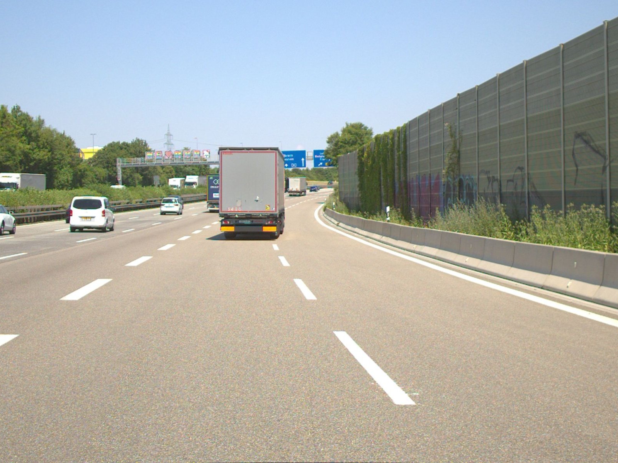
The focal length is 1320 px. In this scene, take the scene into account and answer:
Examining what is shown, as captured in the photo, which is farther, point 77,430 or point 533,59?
point 533,59

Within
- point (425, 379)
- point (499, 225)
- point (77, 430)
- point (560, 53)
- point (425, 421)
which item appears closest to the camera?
point (77, 430)

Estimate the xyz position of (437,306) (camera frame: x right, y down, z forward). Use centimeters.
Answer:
(198, 116, 2048)

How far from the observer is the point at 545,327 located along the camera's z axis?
17.2 m

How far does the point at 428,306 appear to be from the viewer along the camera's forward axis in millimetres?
20453

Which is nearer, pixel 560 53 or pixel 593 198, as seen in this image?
pixel 593 198

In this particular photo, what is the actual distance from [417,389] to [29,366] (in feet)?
12.4

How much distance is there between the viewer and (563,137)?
110 feet

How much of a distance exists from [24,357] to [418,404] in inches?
188

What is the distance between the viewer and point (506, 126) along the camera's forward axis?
135 feet

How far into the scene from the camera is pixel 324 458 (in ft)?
26.9

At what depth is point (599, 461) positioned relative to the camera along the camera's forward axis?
8.11 metres

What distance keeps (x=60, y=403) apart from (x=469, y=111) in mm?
39417

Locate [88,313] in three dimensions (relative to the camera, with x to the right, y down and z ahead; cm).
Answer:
(-310, 114, 1855)

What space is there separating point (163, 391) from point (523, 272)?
1843 cm

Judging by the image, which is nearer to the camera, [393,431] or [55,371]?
[393,431]

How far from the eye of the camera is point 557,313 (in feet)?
63.9

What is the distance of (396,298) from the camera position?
22107 mm

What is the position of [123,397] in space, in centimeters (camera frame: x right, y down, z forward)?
(-148, 132, 1056)

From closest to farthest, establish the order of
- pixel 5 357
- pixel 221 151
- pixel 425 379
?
pixel 425 379
pixel 5 357
pixel 221 151

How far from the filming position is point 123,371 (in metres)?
12.2

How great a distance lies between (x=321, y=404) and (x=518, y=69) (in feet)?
97.2

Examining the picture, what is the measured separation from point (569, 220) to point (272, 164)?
91.1 feet
